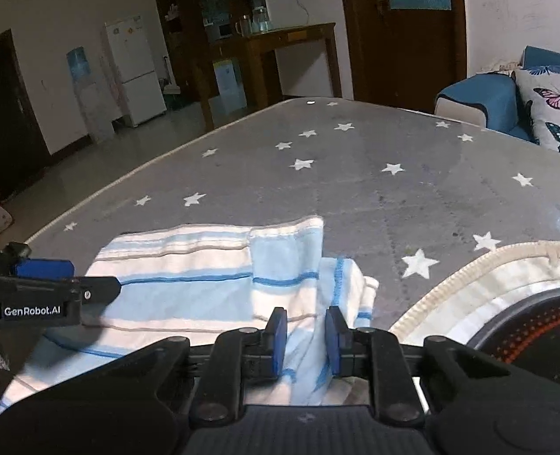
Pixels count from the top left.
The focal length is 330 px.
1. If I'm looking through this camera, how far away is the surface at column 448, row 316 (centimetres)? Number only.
17.0
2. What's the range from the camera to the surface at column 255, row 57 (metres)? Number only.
1.757
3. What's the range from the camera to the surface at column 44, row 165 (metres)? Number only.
3.523
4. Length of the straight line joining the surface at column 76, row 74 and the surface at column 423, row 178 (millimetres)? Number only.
4529
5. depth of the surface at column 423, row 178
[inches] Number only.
11.5
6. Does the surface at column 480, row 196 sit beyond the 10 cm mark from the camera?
yep
